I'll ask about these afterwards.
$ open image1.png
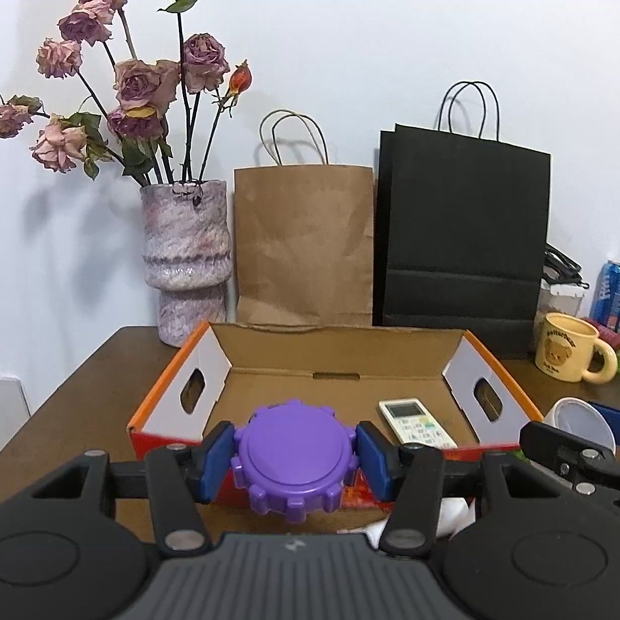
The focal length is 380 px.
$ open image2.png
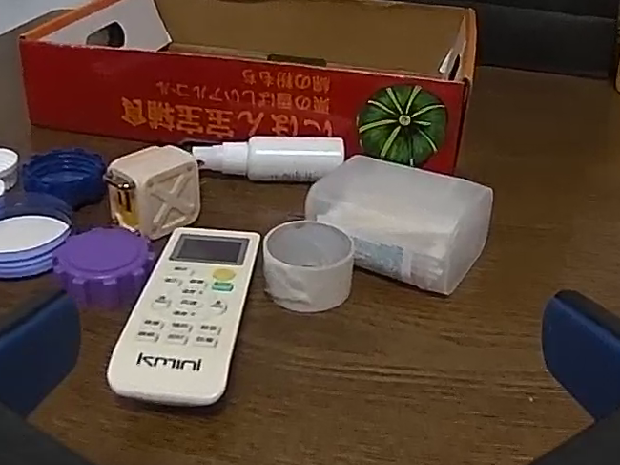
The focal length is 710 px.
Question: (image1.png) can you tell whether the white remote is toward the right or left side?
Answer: Right

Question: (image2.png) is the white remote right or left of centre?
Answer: Left

